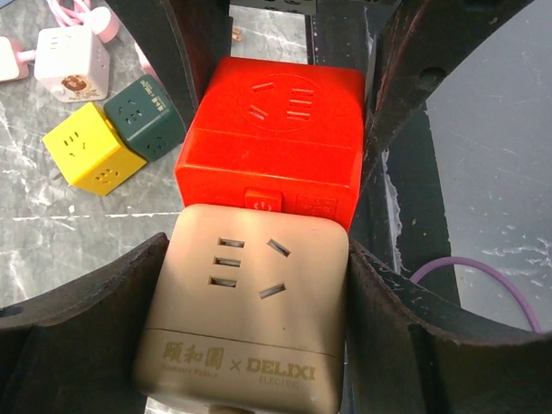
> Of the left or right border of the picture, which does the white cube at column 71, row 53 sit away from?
Right
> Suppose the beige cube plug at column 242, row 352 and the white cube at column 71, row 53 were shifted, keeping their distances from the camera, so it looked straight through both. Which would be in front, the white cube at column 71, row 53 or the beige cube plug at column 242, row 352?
The beige cube plug
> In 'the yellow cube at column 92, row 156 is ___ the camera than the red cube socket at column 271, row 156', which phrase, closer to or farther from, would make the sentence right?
Farther from
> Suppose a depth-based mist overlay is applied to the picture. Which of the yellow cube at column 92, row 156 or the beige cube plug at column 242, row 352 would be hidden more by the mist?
The yellow cube
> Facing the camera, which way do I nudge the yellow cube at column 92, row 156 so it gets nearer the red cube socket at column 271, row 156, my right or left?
Left
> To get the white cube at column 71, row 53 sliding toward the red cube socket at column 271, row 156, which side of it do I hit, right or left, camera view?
Left
